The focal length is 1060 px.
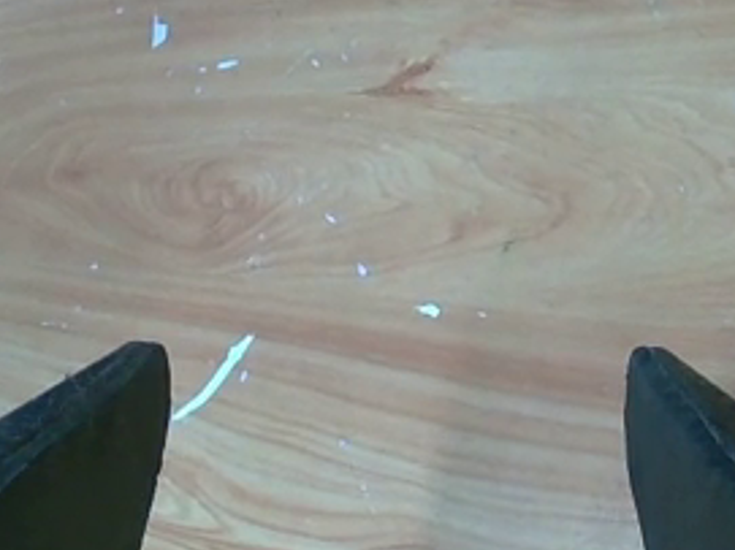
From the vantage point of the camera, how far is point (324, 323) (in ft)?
0.943

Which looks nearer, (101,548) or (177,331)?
(101,548)

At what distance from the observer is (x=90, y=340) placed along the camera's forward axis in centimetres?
34.0

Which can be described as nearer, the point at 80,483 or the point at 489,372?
the point at 80,483

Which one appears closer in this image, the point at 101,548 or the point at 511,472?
the point at 101,548

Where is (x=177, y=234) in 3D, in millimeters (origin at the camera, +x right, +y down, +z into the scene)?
(-58, -13, 333)

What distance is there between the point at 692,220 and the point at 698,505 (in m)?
0.137

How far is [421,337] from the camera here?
0.268 m

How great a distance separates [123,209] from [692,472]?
0.890ft

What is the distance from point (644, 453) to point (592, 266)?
0.371 ft

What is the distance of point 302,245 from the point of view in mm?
302

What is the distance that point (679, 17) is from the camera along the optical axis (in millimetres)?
254

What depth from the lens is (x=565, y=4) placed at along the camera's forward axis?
0.275 meters

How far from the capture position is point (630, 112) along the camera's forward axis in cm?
25.3

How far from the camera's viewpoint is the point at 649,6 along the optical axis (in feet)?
0.852

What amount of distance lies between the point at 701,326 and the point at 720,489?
5.22 inches

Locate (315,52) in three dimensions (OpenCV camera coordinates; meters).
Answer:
(-0.015, -0.068, 0.324)

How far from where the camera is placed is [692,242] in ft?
0.766

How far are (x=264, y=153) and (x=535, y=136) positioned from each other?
0.093 metres

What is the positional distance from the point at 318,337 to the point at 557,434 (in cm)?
7.7

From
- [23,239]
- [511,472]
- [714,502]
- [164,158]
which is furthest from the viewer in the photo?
[23,239]

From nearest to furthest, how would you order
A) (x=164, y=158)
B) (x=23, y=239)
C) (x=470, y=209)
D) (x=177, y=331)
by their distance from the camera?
(x=470, y=209) → (x=177, y=331) → (x=164, y=158) → (x=23, y=239)

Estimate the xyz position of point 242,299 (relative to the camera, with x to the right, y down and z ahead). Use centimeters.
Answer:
(-3.5, 0.7, 30.8)
